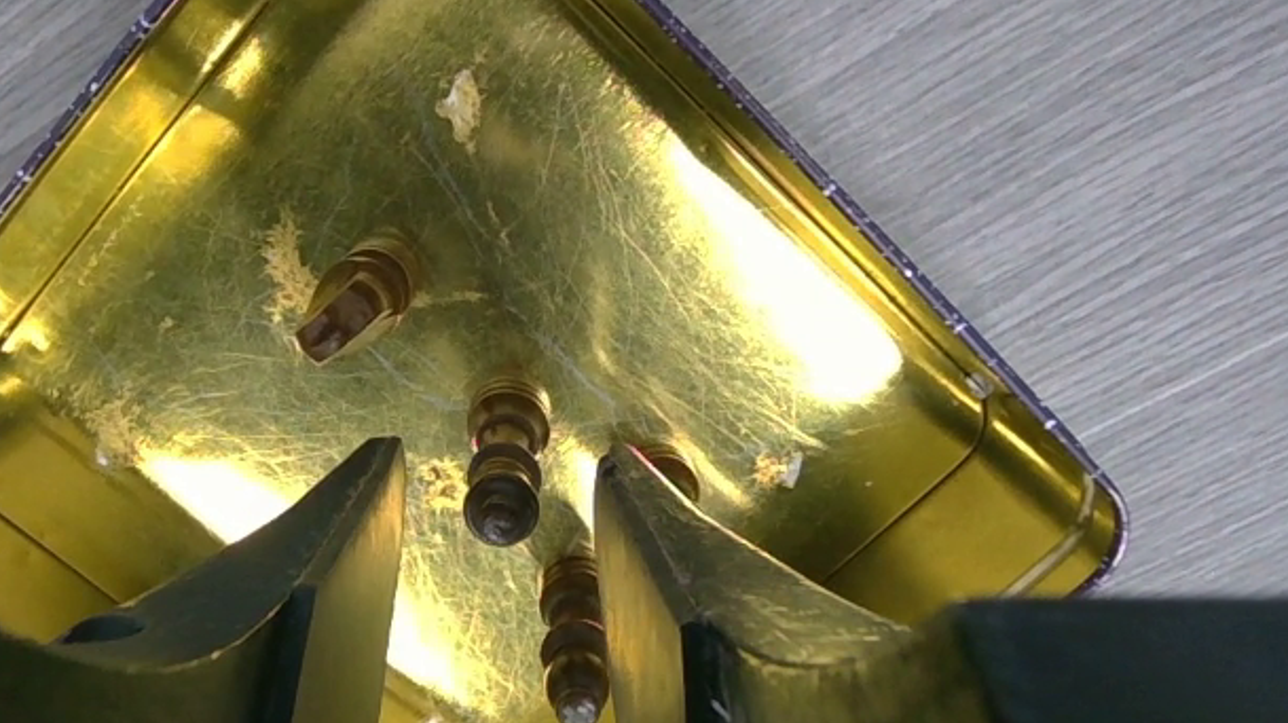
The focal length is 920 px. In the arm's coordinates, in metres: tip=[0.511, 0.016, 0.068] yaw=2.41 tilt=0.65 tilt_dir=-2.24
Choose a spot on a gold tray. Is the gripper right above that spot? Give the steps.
Gold tray: pixel (407, 72)
Going straight down, the gripper lands at: (495, 447)
Error right in the picture ≈ -0.019 m
Error up in the picture ≈ 0.063 m
Picture right, in the arm's axes = (cos(yaw), sin(yaw)) = (cos(2.41), sin(2.41)) = (-0.744, 0.668)
Picture up, in the arm's axes = (-sin(yaw), cos(yaw)) = (-0.668, -0.744)
Move = error right · picture right + error up · picture up = -0.019 · (-0.744, 0.668) + 0.063 · (-0.668, -0.744) = (-0.028, -0.060) m
Target = tip + move = (0.511, 0.016) + (-0.028, -0.060) = (0.483, -0.044) m
Distance to move = √((-0.028)² + (-0.060)²) = 0.066 m
Lined up (within 0.02 m)? 0.066 ≥ 0.02, so no
